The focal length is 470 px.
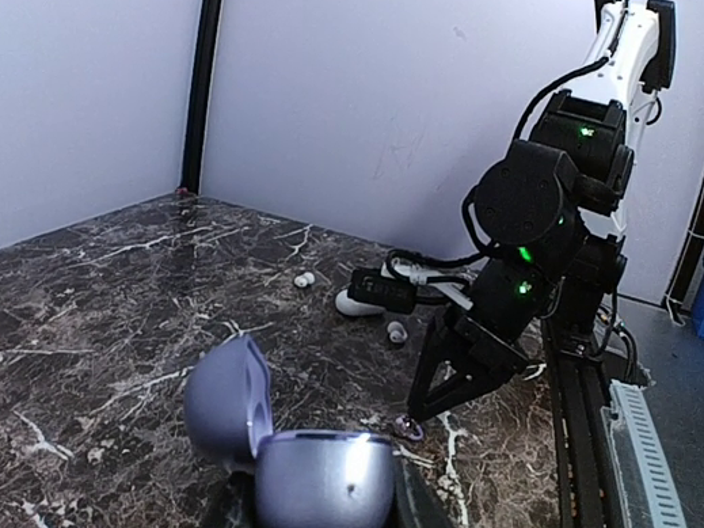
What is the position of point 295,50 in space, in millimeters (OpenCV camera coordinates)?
(-105, -410, 828)

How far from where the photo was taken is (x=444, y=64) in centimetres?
75.7

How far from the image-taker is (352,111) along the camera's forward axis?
83.3cm

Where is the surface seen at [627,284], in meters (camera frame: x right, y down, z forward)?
(0.524, 0.043, 0.781)

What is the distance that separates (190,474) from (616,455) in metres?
0.369

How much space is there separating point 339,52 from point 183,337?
610 mm

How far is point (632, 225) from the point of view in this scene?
2.455ft

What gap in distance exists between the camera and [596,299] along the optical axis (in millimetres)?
569

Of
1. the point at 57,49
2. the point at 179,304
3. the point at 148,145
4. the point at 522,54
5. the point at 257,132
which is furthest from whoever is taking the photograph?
the point at 257,132

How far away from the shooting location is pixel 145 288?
509 mm

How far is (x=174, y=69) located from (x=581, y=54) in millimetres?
764

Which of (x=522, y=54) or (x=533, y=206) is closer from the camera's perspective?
(x=533, y=206)

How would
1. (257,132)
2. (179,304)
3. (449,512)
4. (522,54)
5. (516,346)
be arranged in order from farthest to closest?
1. (257,132)
2. (522,54)
3. (179,304)
4. (516,346)
5. (449,512)

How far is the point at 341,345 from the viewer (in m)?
0.486

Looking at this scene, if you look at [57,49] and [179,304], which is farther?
[57,49]

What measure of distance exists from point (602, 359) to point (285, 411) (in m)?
0.411

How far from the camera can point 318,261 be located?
0.687 metres

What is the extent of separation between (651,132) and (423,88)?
1.392 ft

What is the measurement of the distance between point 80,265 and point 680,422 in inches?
29.54

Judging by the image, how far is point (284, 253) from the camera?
0.692 m

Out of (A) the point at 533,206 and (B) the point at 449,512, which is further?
(A) the point at 533,206

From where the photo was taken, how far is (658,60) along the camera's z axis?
404mm

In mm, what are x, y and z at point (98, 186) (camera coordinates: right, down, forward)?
(-437, -131, 713)
